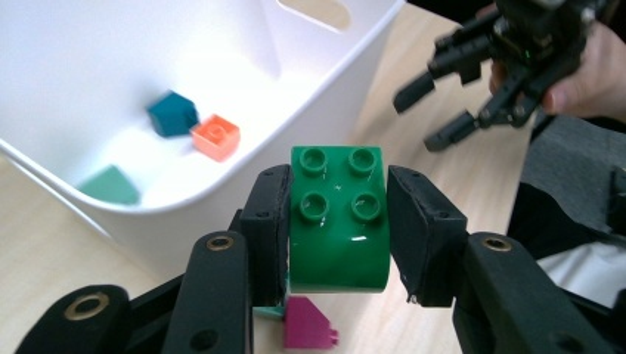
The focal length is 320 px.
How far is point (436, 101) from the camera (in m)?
0.40
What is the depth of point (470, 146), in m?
0.36
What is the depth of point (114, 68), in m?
0.25
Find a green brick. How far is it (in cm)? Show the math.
Location: (340, 261)
Edge pixels: (339, 146), (339, 291)
Size in pixels = 291 - 146 = 145 px
Real size ≈ 4.2 cm
Depth = focal length × real size / size in pixels = 320 × 4.2 / 145 = 9.3 cm
